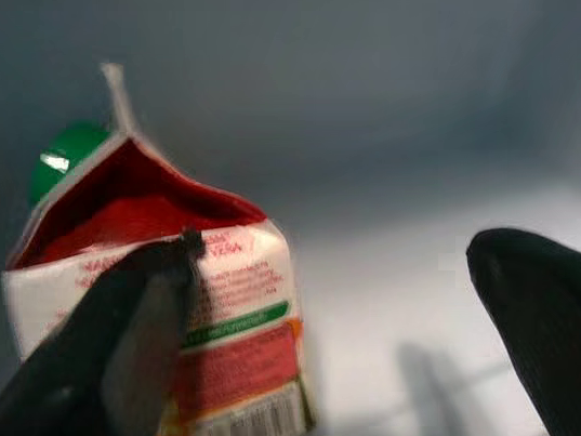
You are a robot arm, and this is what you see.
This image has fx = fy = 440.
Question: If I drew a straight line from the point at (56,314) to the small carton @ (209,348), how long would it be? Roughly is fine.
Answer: Around 4 centimetres.

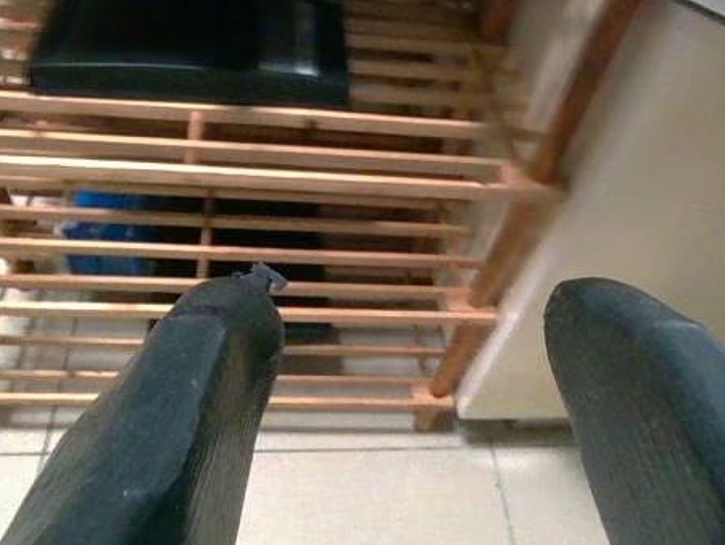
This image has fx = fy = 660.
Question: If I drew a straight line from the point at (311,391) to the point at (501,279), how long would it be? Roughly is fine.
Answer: Around 34 centimetres.

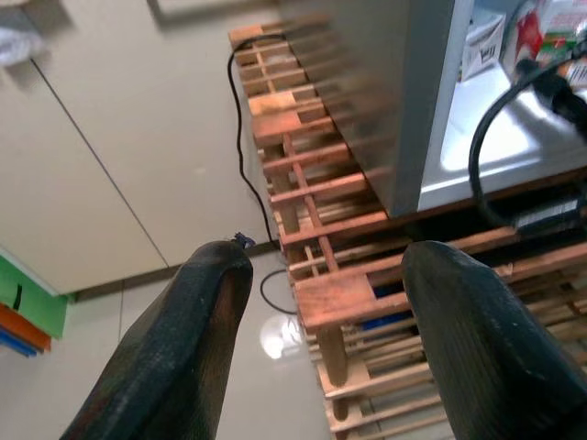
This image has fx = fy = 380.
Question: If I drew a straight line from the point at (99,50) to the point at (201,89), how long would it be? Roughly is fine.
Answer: Around 15 centimetres.

